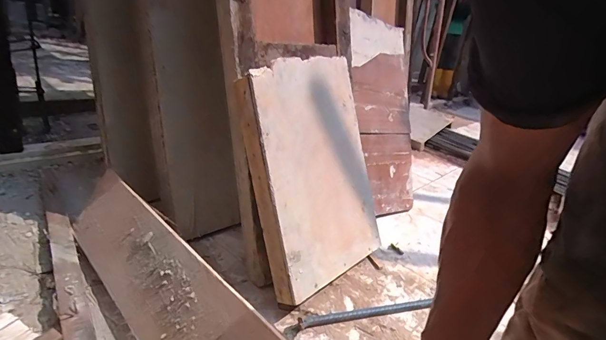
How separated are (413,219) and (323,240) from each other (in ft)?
2.115

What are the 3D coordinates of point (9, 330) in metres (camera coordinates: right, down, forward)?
(-0.533, 0.292, 0.650)

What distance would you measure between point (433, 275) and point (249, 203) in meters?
0.639

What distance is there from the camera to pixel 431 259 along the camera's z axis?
3.924 feet

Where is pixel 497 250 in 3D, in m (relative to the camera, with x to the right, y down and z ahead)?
(0.187, 0.078, 0.345)

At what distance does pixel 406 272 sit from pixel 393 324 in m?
0.234

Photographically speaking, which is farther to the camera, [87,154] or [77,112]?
[77,112]

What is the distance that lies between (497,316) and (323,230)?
22.62 inches

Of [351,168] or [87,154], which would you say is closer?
[351,168]

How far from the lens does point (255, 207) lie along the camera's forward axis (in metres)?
0.869

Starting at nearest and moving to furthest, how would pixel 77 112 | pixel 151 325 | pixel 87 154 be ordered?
pixel 151 325 < pixel 87 154 < pixel 77 112

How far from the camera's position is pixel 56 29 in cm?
215.9

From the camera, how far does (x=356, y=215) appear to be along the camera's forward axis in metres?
1.017

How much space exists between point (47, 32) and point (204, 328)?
222.5cm

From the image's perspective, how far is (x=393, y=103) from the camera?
4.795ft

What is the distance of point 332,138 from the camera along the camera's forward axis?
997mm

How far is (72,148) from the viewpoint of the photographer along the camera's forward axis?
125.8 cm

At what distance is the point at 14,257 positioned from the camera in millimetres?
845

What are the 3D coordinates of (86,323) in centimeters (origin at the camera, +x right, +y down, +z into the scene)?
(-40.7, 28.9, 67.4)

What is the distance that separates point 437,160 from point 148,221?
1.809 meters

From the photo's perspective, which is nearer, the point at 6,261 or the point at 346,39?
the point at 6,261

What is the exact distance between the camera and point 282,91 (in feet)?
2.815

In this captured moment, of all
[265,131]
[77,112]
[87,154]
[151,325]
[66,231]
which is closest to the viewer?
[151,325]
